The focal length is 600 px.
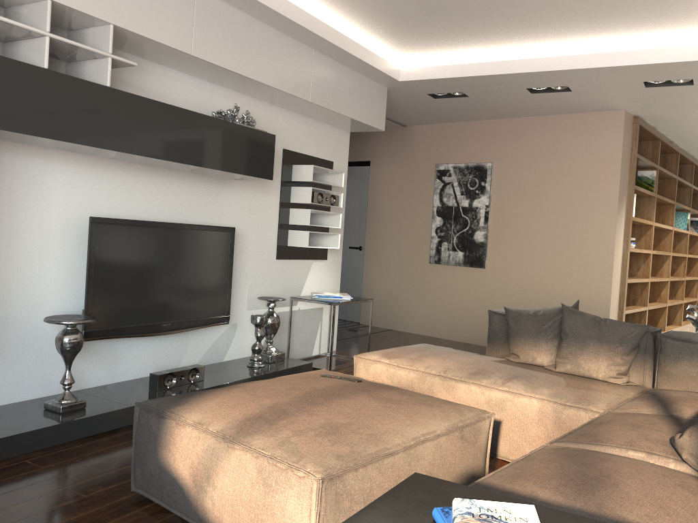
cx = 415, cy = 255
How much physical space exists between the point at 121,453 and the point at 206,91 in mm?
2441

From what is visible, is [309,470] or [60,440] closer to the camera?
[309,470]

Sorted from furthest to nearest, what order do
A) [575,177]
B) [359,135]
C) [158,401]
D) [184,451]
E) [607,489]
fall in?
[359,135], [575,177], [158,401], [184,451], [607,489]

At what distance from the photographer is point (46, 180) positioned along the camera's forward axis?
126 inches

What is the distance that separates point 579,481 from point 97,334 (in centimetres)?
281

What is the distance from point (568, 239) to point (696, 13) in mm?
2607

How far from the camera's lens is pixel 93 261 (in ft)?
10.9

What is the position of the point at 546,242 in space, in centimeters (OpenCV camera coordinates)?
(136, -13, 620)

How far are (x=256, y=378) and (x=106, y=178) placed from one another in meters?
1.58

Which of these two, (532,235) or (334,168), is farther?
(532,235)

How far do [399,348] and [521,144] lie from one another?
132 inches

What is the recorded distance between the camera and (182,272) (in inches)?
153

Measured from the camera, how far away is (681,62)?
4.28 m

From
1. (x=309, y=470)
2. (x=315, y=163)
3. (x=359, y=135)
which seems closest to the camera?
(x=309, y=470)

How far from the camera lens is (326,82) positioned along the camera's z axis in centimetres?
470

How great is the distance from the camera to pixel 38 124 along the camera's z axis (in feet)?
9.08

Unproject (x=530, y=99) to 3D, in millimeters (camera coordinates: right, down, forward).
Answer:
(1087, -1463, 5626)

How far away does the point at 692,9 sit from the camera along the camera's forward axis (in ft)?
12.5

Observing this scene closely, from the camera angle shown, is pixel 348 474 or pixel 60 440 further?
pixel 60 440

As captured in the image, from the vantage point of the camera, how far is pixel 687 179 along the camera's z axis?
8273 mm

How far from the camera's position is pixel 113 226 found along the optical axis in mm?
3421

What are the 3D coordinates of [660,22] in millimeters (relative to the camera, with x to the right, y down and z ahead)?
(1663, -1578, 4062)

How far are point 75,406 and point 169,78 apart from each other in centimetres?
207
